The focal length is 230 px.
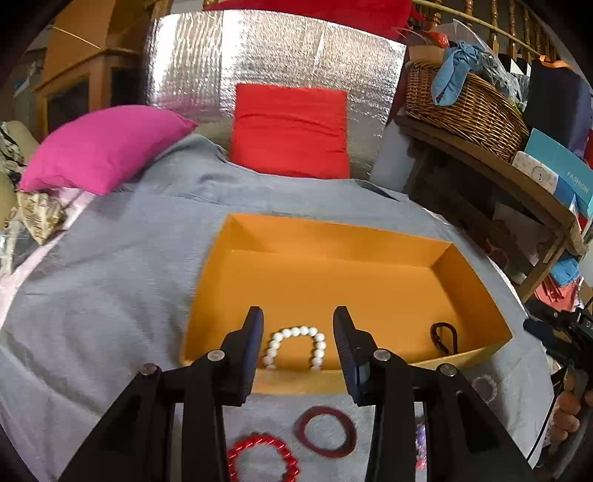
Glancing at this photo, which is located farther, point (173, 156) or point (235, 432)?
point (173, 156)

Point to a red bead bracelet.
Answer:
(262, 458)

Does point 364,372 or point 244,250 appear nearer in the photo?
point 364,372

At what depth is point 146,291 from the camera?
237 millimetres

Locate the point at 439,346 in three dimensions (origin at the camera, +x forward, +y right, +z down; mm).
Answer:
(230, 181, 116)

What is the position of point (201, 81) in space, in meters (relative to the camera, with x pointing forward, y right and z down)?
(0.603, -0.348, -0.637)

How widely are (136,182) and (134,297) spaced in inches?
11.11

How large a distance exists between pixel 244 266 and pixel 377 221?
0.976 ft

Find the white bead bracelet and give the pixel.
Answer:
[295,347]

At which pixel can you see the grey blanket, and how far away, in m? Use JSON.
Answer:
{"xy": [111, 297], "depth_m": 0.215}

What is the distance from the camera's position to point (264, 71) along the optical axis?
62.0 centimetres

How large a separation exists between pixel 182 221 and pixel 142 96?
0.715 m

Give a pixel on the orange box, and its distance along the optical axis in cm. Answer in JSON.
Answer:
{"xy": [471, 282], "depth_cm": 27.0}

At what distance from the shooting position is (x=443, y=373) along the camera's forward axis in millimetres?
62

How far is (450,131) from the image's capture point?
48.6 centimetres

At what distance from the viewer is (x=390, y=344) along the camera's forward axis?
229mm

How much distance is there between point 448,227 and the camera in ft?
1.669

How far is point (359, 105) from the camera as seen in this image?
0.735 metres

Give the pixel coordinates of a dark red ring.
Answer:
(326, 431)

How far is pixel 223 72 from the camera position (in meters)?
0.599

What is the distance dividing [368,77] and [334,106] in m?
0.209
